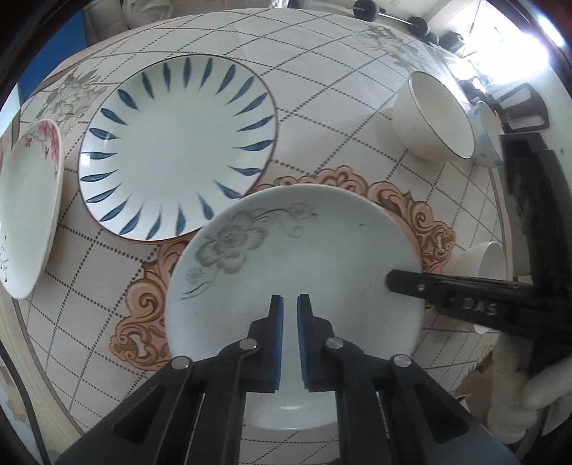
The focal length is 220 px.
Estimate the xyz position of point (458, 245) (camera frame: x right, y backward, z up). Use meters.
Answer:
(0.300, -0.299, -0.003)

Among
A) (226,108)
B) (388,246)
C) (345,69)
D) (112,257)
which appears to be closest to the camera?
(388,246)

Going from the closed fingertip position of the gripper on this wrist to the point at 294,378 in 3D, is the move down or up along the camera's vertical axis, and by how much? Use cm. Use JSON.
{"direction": "down", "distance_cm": 8.9}

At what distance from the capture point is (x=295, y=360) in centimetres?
17.9

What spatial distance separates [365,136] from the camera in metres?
0.26

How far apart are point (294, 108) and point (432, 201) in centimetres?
24.6

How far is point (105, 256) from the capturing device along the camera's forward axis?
198 mm

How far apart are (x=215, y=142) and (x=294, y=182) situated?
105 millimetres

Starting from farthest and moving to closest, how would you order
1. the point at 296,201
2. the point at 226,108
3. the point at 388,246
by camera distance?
the point at 226,108 > the point at 388,246 > the point at 296,201

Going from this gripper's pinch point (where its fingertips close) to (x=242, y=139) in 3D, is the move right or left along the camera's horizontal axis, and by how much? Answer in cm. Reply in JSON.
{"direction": "left", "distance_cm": 5.2}

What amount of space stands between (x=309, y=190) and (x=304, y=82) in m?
0.21

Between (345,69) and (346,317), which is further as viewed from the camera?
(345,69)

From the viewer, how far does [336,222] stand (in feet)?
0.56

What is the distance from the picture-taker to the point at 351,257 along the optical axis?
18.3 cm

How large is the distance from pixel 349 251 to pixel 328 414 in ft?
0.57

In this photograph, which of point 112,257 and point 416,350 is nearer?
point 112,257

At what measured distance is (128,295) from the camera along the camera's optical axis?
20.4cm

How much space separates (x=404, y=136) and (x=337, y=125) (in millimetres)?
102

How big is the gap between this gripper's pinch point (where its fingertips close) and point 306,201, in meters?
0.07

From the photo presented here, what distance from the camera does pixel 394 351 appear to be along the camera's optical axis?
0.18 meters

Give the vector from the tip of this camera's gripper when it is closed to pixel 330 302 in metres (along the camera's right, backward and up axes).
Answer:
(0.039, -0.060, -0.019)

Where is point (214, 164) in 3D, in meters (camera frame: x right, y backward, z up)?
(-0.083, -0.226, 0.090)

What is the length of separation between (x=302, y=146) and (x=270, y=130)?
0.142ft

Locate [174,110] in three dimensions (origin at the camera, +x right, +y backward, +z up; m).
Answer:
(-0.145, -0.215, 0.170)

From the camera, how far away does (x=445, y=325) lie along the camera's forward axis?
0.959 ft

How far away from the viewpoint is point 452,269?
0.28 m

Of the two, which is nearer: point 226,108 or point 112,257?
point 112,257
